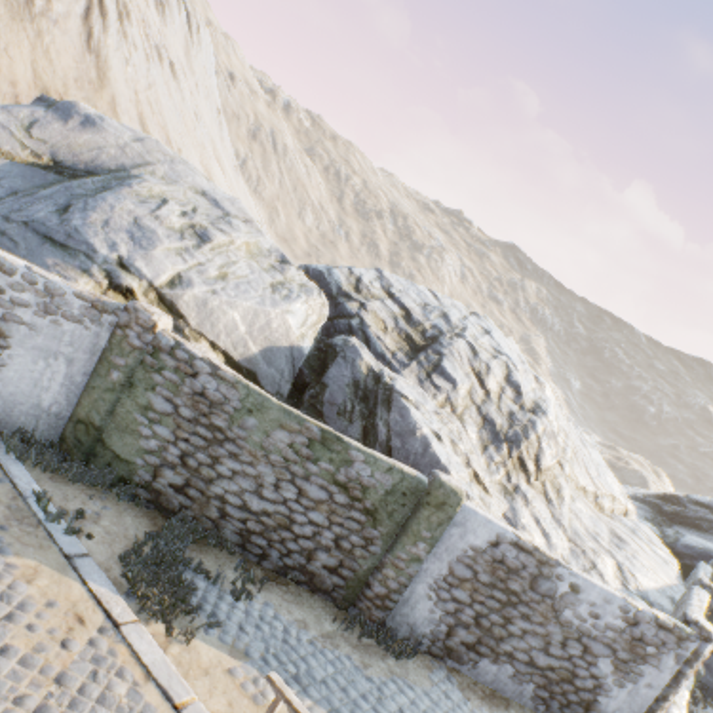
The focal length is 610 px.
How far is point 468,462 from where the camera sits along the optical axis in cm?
1491

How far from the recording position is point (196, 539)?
11.1 meters

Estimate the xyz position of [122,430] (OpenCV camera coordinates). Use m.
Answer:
(-4.27, 1.41, 11.09)

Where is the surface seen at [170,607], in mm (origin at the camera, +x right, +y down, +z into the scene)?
(-2778, 3778, 8813)

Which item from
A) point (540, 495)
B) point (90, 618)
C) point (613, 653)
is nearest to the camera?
point (90, 618)

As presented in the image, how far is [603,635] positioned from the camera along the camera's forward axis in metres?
11.4

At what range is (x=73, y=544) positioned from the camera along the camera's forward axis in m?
9.00

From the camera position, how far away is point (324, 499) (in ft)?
36.7

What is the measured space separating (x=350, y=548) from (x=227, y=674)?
361cm

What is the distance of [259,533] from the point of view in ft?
37.0

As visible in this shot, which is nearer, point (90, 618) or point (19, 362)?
point (90, 618)

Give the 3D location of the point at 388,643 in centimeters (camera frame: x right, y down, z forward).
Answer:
(60, 534, 1082)

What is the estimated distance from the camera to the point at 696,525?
27.7 metres

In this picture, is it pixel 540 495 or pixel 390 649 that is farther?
pixel 540 495

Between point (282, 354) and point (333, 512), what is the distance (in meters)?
4.55

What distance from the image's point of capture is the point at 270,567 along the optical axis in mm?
11369

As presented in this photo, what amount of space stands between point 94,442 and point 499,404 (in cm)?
1300

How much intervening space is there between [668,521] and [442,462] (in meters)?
21.1

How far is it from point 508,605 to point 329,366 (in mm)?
6695

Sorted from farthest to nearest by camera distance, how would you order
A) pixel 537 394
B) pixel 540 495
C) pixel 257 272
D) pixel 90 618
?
pixel 537 394 > pixel 540 495 > pixel 257 272 > pixel 90 618

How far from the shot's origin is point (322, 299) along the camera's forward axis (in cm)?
1613

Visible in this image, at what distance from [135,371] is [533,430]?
13.2 meters

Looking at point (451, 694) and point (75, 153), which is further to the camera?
point (75, 153)
